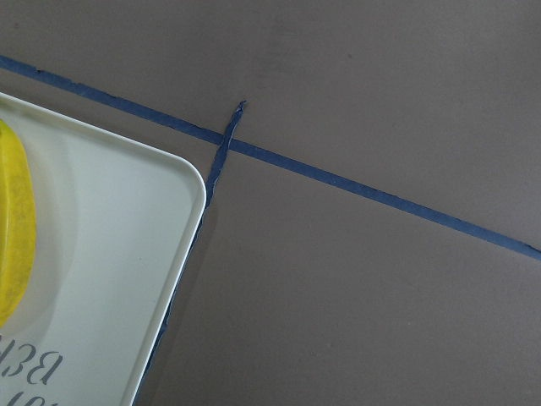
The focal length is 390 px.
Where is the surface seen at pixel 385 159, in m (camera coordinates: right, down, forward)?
(0.102, -0.041, 0.351)

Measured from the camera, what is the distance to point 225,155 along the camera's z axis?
338 mm

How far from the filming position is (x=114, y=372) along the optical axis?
0.319 m

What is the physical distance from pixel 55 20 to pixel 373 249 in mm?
335

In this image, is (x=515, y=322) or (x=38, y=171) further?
(x=515, y=322)

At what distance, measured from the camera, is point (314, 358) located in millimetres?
338

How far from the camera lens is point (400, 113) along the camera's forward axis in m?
0.354

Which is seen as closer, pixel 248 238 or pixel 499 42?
pixel 248 238

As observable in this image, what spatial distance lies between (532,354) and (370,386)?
154mm

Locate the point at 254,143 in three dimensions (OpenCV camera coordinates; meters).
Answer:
(-0.015, -0.054, 0.341)

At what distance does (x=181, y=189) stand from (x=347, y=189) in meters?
0.144

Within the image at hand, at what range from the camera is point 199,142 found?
1.105 ft

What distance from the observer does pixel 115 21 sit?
1.098 ft

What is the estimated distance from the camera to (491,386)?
35.1 centimetres

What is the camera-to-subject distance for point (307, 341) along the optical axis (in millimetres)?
338

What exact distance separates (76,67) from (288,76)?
0.590 feet

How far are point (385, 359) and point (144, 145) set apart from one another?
10.85 inches

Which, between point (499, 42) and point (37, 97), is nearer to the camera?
point (37, 97)

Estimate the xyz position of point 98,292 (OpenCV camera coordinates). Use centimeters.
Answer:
(-14.1, 7.1, 32.2)

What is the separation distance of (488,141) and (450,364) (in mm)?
204

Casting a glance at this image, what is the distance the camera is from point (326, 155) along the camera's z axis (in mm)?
346
